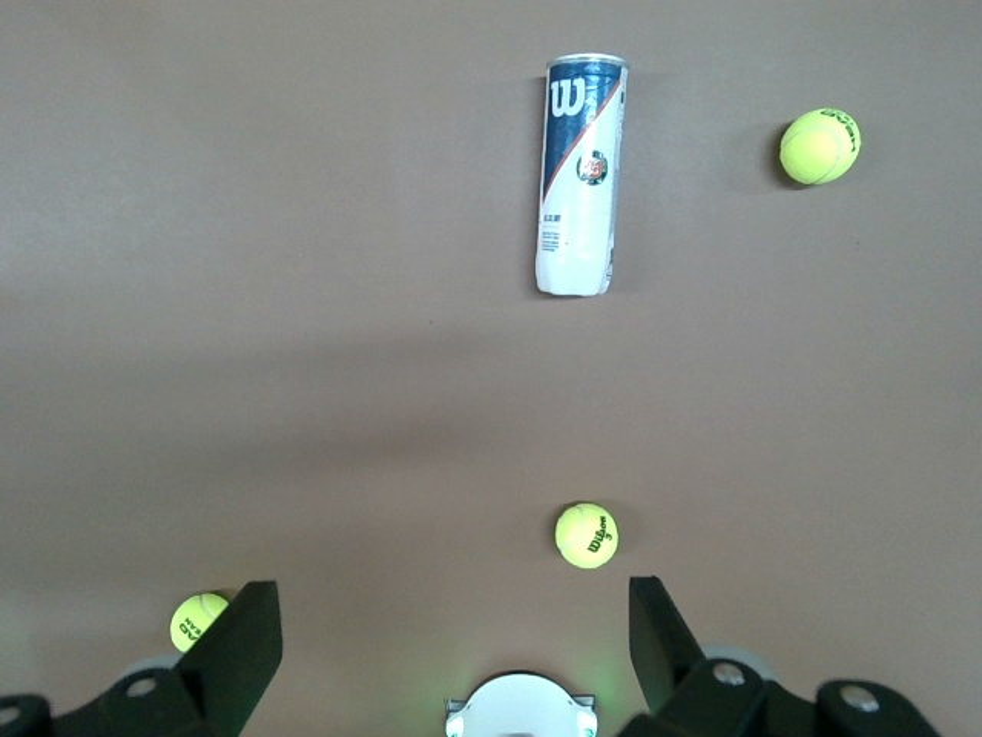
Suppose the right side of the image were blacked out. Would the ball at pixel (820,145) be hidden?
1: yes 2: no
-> 1
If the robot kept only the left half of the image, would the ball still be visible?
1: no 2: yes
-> 1
